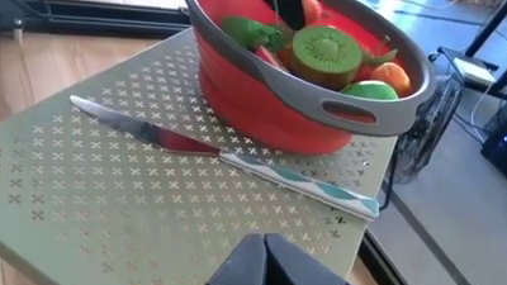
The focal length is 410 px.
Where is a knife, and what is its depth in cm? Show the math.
Location: (341, 198)
Edge pixels: (80, 109), (377, 211)
Size in the image = √((377 − 80)² + (211 − 109)²) = 314 px
Actual size ≈ 21.9 cm
Distance = focal length × actual size ÷ size in the image = 410 × 21.9 ÷ 314 = 28.6 cm
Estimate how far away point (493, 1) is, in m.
4.812
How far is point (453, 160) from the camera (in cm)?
248.3
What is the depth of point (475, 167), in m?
2.514
